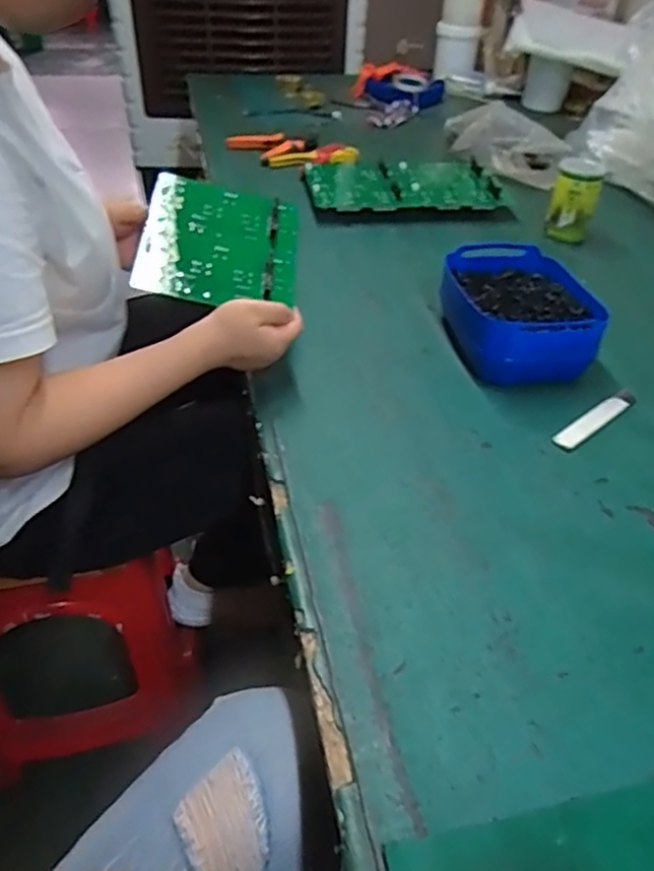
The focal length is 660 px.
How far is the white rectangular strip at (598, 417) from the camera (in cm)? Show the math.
Endpoints: (558, 447), (631, 394)
Actual size ≈ 9.6 cm
Apparent size = √((631 - 558)² + (447 - 394)²) = 90 px
Distance = focal length × actual size / apparent size = 660 × 9.6 / 90 = 70.4 cm
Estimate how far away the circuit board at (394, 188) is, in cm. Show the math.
Endpoints: (307, 186), (502, 186)
Actual size ≈ 33.8 cm
Apparent size = 502 - 307 = 195 px
Distance = focal length × actual size / apparent size = 660 × 33.8 / 195 = 114.4 cm
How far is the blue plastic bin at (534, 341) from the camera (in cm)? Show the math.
Endpoints: (441, 314), (608, 314)
Actual size ≈ 20.0 cm
Apparent size = 608 - 441 = 167 px
Distance = focal length × actual size / apparent size = 660 × 20.0 / 167 = 79.0 cm
